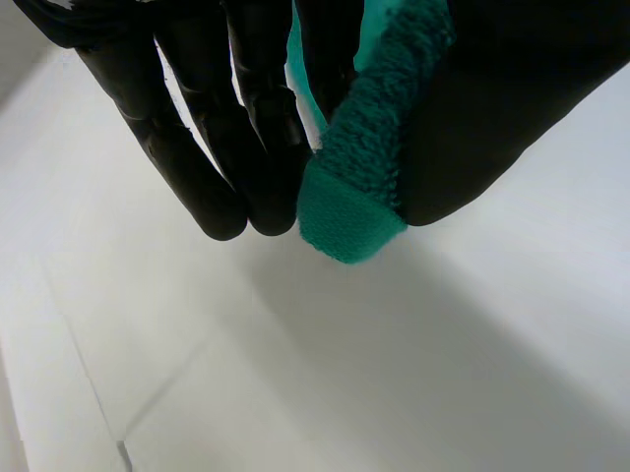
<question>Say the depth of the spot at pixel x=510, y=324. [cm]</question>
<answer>17.5</answer>
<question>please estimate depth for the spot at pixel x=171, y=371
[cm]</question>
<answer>25.1</answer>
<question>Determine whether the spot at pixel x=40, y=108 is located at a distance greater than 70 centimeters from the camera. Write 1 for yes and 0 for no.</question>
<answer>0</answer>
